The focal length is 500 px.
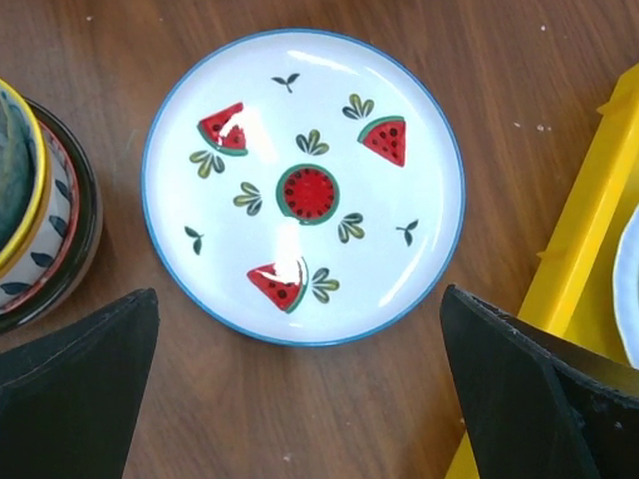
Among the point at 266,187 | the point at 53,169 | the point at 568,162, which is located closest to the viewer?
the point at 53,169

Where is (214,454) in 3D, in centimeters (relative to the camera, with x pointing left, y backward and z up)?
(6.4, -29.7, -13.1)

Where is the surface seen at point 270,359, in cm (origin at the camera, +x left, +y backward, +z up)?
(3.1, -31.1, -7.6)

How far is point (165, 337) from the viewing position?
301 mm

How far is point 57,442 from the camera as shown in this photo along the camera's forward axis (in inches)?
3.43

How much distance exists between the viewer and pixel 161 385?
11.69 inches

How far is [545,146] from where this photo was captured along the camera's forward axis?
0.370 meters

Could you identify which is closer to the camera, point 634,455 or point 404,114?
point 634,455

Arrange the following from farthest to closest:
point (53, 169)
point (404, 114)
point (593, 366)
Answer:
1. point (404, 114)
2. point (53, 169)
3. point (593, 366)

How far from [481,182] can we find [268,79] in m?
0.166

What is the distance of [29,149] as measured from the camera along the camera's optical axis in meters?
0.210

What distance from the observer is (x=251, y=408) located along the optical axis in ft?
0.999

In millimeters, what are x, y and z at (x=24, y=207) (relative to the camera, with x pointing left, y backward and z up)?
(125, -204, 14)

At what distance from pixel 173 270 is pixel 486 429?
215mm

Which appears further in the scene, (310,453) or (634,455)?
(310,453)

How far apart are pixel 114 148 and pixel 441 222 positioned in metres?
0.218

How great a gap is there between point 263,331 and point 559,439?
22.9 centimetres

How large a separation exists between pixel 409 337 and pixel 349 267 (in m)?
0.063

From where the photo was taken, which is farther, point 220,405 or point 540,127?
point 540,127

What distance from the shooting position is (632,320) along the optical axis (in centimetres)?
31.8

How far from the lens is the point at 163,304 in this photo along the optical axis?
30.4cm

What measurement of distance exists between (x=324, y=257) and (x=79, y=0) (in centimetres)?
23.8

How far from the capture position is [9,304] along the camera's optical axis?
8.71 inches
